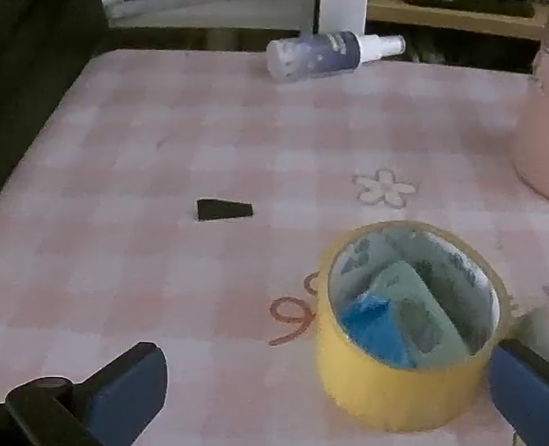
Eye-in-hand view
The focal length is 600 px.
point [507, 147] vs point [410, 354] depth delta = 6.5 inches
point [172, 22] vs point [145, 180] depth delta = 7.2 inches
point [182, 124] vs point [271, 409] depth delta = 6.6 inches
point [182, 124] to the checked tablecloth at [168, 166] straight line = 2.0 inches
